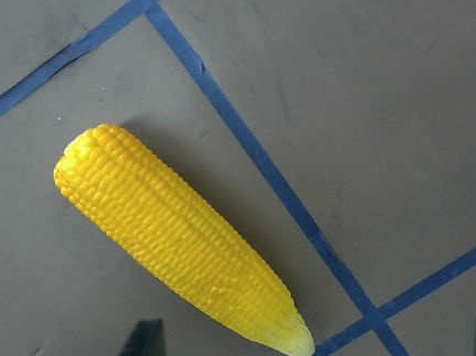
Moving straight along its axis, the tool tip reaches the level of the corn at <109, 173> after 10.7 centimeters.
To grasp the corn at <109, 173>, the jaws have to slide left.
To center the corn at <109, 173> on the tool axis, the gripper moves 9.9 centimeters to the left and 3.3 centimeters up.
